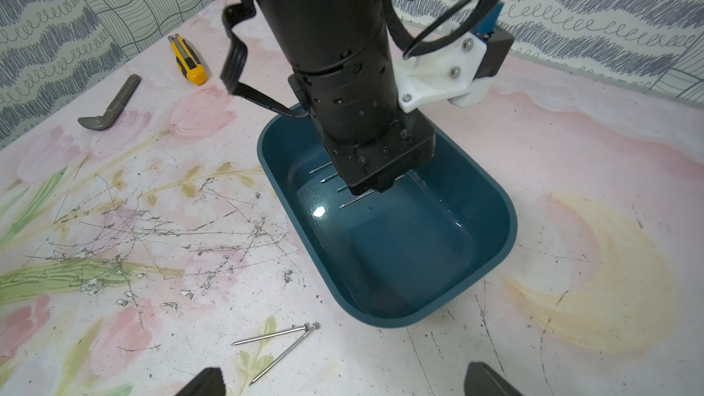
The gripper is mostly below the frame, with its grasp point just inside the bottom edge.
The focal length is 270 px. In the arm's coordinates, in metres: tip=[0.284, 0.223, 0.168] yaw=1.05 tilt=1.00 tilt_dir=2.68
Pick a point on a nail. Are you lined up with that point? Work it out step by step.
Nail: pixel (315, 326)
Where the gripper would land, going straight down: (357, 388)
Gap right in the picture ≈ -0.040 m
Gap up in the picture ≈ 0.049 m
Picture right, in the arm's axes = (cos(yaw), sin(yaw)) = (cos(1.05), sin(1.05)) = (0.498, 0.867)
Picture up, in the arm's axes = (-sin(yaw), cos(yaw)) = (-0.867, 0.498)
Move = gap right * picture right + gap up * picture up = -0.040 * (0.498, 0.867) + 0.049 * (-0.867, 0.498) = (-0.062, -0.010) m
Target = tip + move = (0.284, 0.223) + (-0.062, -0.010) = (0.222, 0.213) m
Distance to move = sqrt((-0.062)^2 + (-0.010)^2) = 0.063 m
Lined up (within 0.02 m)? 0.063 >= 0.02, so no
